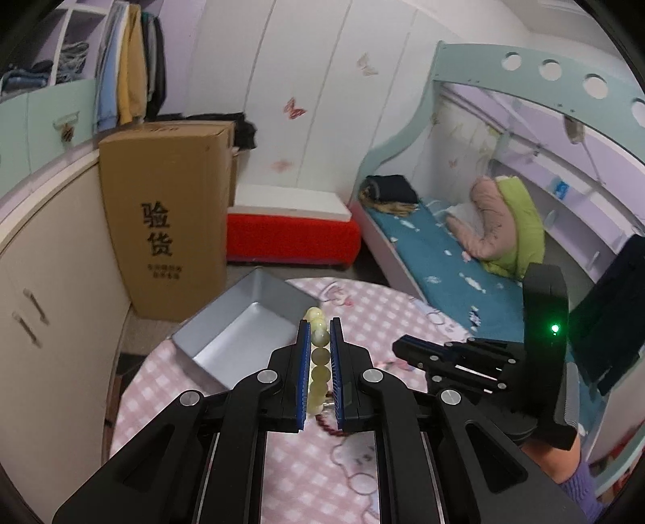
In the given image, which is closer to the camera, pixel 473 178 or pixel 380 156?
pixel 380 156

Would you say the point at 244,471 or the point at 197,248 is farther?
the point at 197,248

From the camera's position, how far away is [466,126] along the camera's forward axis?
1.39 metres

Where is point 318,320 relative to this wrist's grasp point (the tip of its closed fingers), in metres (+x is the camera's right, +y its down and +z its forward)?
(0.000, -0.005, 0.011)

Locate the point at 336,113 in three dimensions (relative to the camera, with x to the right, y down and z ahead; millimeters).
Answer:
(106, -906, 1250)

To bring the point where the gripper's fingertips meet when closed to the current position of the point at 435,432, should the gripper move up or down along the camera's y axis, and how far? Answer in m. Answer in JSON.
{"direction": "down", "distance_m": 0.016}

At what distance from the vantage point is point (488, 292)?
1065 millimetres

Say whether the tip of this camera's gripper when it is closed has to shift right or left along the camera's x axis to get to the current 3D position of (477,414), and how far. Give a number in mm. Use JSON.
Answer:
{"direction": "right", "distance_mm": 47}

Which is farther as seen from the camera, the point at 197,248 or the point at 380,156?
the point at 380,156

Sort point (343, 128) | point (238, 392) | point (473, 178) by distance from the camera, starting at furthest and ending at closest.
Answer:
point (473, 178) > point (343, 128) > point (238, 392)

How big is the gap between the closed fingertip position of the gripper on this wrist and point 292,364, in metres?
0.04

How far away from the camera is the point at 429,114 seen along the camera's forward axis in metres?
1.29

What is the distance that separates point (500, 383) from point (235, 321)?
29.9 cm

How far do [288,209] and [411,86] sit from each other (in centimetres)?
112.4

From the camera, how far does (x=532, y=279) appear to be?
0.304 ft

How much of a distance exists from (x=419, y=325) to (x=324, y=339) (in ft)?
1.00

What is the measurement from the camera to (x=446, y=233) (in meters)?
1.47

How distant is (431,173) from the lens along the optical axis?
162.5 centimetres

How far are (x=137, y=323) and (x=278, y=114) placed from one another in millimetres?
1319

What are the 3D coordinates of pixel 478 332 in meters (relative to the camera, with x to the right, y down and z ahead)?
(0.631, 0.250, 0.814)

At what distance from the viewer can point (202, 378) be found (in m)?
0.20

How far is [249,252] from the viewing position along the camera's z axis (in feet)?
4.34

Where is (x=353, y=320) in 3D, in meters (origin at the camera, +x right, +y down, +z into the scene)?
(0.051, 0.075, 0.360)

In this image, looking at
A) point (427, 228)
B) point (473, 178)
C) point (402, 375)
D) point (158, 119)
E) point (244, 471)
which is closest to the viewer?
point (244, 471)

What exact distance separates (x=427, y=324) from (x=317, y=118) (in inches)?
51.52

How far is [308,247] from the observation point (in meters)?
1.39

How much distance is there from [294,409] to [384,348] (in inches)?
11.32
